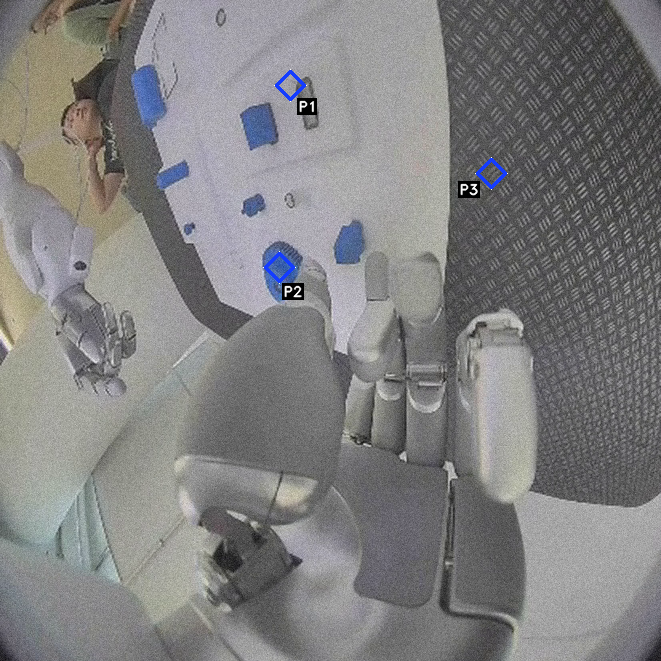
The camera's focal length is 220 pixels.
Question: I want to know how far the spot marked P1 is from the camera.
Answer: ~9.5 cm

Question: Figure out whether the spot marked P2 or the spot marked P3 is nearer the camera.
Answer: The spot marked P3

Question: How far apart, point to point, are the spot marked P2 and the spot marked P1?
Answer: ~12.2 cm

